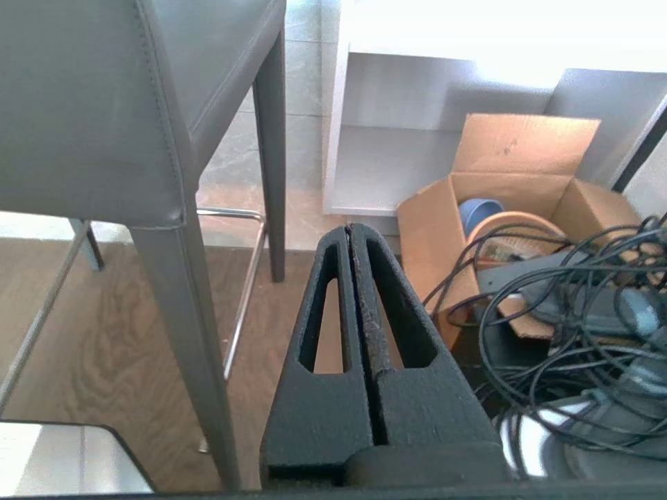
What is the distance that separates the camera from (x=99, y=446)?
463 millimetres

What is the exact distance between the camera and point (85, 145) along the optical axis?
23.5cm

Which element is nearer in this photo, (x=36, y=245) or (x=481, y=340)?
(x=481, y=340)

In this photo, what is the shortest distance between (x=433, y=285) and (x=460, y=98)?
571 millimetres

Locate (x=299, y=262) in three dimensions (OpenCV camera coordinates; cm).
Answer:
(-7.3, 2.9, 95.8)

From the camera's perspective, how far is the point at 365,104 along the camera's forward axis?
3.555 ft

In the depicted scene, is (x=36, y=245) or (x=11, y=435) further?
(x=36, y=245)

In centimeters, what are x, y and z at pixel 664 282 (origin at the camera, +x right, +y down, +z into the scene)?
(45.1, 4.5, 62.0)

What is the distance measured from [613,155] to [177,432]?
940mm

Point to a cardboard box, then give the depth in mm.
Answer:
(514, 180), 842 mm

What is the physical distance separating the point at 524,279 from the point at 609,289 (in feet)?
0.328

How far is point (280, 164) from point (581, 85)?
0.694 metres

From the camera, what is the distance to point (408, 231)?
82.4 cm

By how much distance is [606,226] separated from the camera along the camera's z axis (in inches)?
30.21

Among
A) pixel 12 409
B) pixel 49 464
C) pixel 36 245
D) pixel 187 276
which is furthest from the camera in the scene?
pixel 36 245

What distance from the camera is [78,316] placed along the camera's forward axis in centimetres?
82.7

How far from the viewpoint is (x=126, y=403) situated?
727 mm

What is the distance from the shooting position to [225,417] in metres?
0.493
